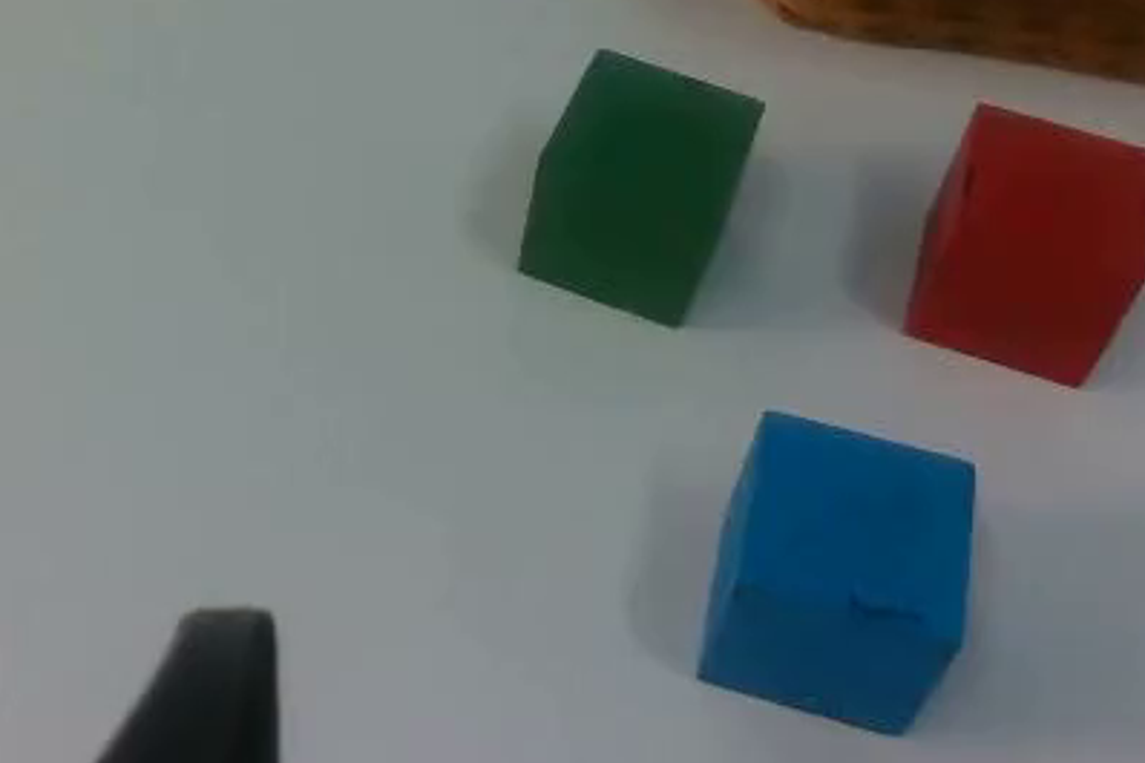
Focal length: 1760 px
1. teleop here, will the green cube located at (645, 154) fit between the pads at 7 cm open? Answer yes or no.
yes
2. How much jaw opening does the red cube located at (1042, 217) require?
about 5.7 cm
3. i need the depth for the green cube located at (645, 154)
about 47.3 cm
